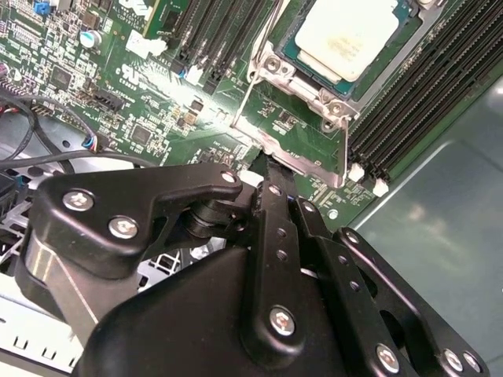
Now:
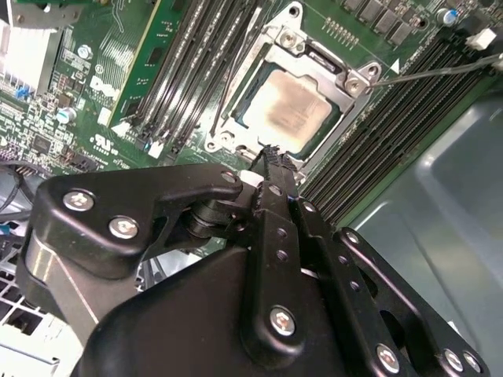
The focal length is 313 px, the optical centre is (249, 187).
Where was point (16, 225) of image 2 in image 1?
[29, 179]
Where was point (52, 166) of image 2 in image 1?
[71, 106]
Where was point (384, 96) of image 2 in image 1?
[458, 9]
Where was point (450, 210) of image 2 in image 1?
out of view
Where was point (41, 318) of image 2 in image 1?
hidden
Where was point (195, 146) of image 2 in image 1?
[235, 77]
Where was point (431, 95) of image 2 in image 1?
out of view
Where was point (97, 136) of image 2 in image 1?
[124, 66]
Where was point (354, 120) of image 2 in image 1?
[420, 42]
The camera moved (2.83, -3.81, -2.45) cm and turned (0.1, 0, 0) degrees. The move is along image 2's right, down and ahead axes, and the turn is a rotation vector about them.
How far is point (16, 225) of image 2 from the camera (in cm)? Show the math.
Same point in image 1: (29, 179)
Lens distortion: small
With the camera's turn undone = (29, 179) rotated by (-0.1, 0, 0) degrees = (29, 180)
Parallax in y = 180 - 225 = -45 px
Pixels from centre = 180 - 187 = -7 px
Depth = (focal length * move down - pixels from centre * move ahead) / parallax = (313 * (-3.81) - (-7) * (-2.45)) / (-45) = (-1192.53 - 17.15) / (-45) = -1209.68 / (-45) = 26.9 cm
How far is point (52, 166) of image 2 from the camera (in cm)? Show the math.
Same point in image 1: (71, 106)
Lens distortion: small
With the camera's turn undone = (71, 106) rotated by (-0.1, 0, 0) degrees = (71, 107)
Parallax in y = 107 - 166 = -59 px
Pixels from centre = 107 - 187 = -80 px
Depth = (focal length * move down - pixels from centre * move ahead) / parallax = (313 * (-3.81) - (-80) * (-2.45)) / (-59) = (-1192.53 - 196) / (-59) = -1388.53 / (-59) = 23.5 cm
